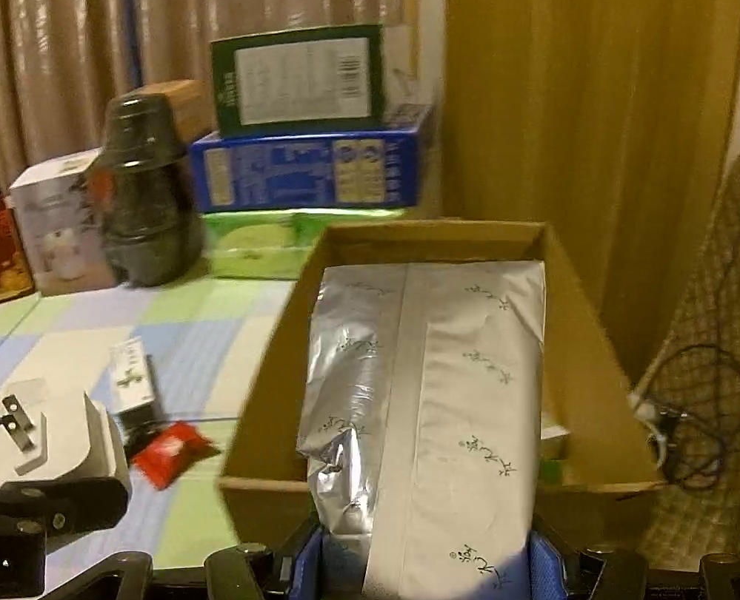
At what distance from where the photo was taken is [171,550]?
349 mm

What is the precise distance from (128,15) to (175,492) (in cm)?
150.2

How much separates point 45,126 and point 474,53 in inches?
55.04

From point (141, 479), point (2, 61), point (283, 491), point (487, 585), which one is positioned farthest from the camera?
point (2, 61)

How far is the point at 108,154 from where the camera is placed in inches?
24.17

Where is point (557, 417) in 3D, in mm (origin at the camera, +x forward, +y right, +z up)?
(438, 156, -96)

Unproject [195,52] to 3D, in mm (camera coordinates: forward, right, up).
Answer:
(1480, -523, 748)

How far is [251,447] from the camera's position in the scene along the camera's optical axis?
283 millimetres

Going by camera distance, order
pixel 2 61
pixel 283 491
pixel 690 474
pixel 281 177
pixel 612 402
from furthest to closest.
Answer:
1. pixel 2 61
2. pixel 690 474
3. pixel 281 177
4. pixel 612 402
5. pixel 283 491

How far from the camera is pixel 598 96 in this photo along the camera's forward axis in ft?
2.475

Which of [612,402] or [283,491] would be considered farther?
[612,402]

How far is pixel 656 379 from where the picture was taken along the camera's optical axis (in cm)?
84.8

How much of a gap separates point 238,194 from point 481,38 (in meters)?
0.401

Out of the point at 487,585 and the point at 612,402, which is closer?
the point at 487,585

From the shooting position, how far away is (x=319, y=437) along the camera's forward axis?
0.429 feet

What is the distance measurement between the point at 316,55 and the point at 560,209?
47.2cm

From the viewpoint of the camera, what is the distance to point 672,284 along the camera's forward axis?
3.007 feet

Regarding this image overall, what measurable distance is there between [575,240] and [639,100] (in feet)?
0.853

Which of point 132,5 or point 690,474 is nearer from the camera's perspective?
point 690,474

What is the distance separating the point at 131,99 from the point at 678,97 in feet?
2.573

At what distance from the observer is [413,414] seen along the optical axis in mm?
129

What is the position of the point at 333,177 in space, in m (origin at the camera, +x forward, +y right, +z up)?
(0.621, -0.042, 0.140)

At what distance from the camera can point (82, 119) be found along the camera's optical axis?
1.513m
